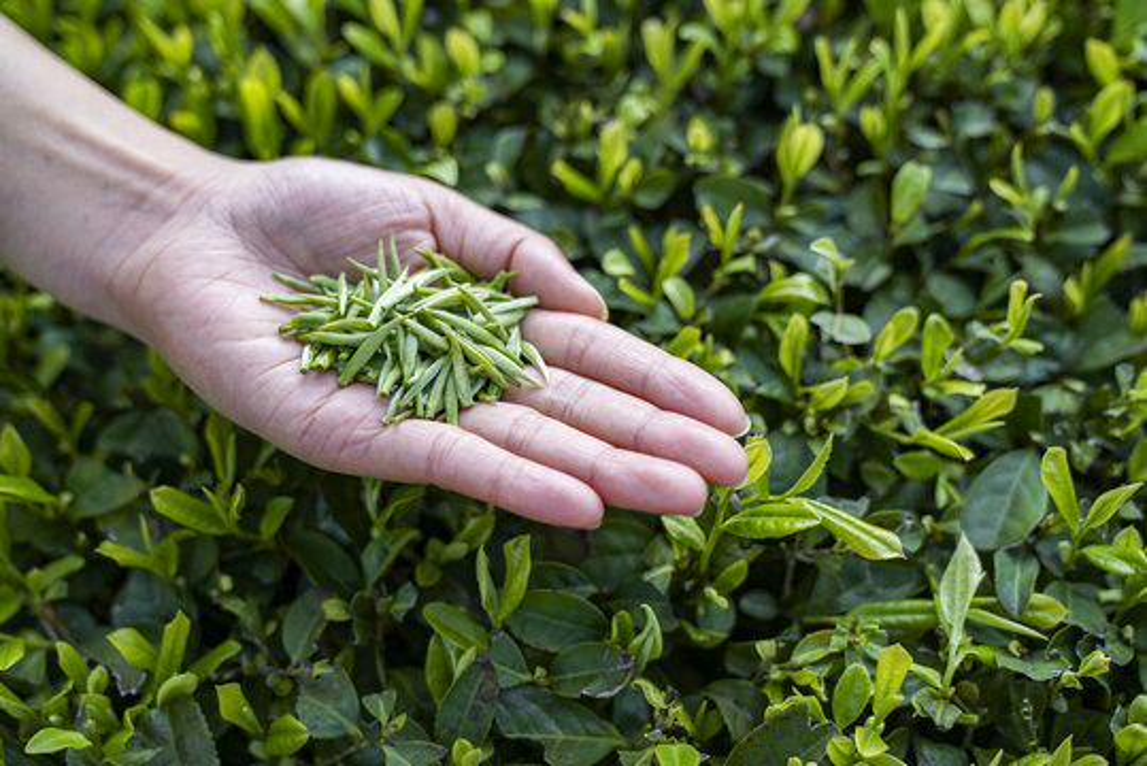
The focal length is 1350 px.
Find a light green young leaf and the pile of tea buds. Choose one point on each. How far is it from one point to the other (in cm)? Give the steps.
Light green young leaf: pixel (958, 590), depth ≈ 36.7 cm
Pile of tea buds: pixel (413, 332), depth ≈ 40.1 cm
Offset across the image ≈ 16.8 cm
Depth offset = 40.1 - 36.7 = 3.4 cm
Straight-line distance = √(offset across the image² + depth offset²) = √(16.8² + 3.4²) = 17.1 cm
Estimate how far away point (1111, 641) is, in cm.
36.9
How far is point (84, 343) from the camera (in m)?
0.482
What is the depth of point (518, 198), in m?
0.471
